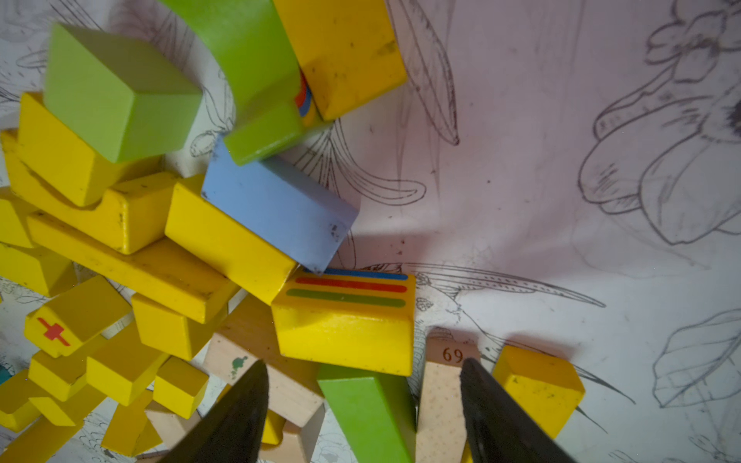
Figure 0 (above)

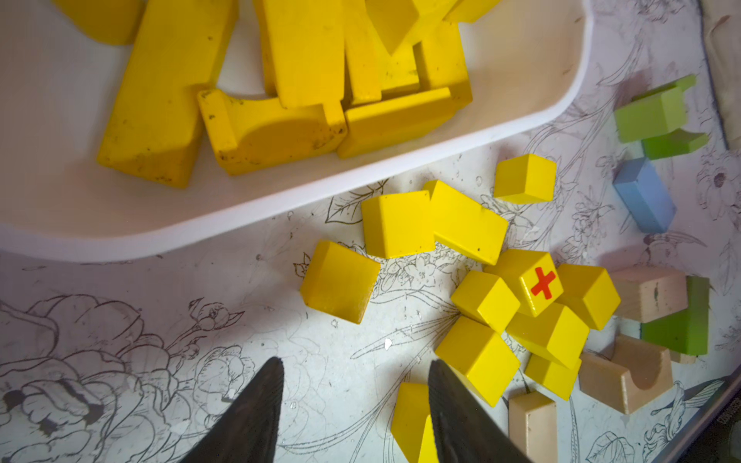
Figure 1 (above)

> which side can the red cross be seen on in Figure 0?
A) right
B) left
B
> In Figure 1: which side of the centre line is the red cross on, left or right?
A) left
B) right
B
